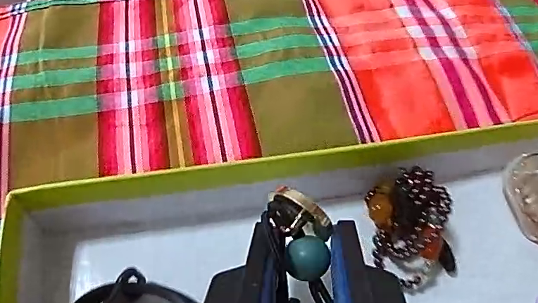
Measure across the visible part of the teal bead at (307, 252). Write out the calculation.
Real size ≈ 1.3 cm
Opposite edges: (307, 235), (307, 282)
Size in pixels = 282 - 235 = 47 px
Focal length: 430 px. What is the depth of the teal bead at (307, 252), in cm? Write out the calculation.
Depth = focal length × real size / size in pixels = 430 × 1.3 / 47 = 11.9 cm
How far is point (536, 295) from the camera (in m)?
0.156
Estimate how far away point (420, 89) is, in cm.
20.5
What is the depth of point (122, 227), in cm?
14.3
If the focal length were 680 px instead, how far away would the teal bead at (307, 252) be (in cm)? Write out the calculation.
Depth = focal length × real size / size in pixels = 680 × 1.3 / 47 = 18.8 cm
